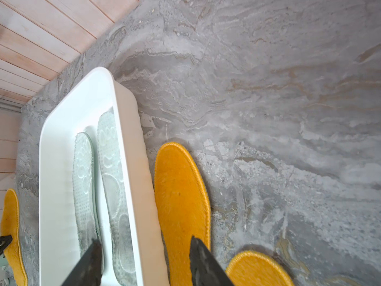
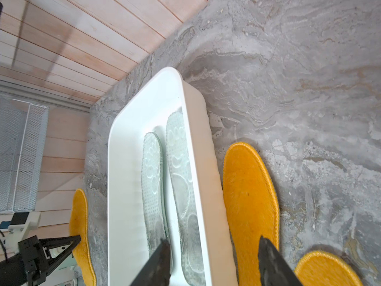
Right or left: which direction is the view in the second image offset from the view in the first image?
left
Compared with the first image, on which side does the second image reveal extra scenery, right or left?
left
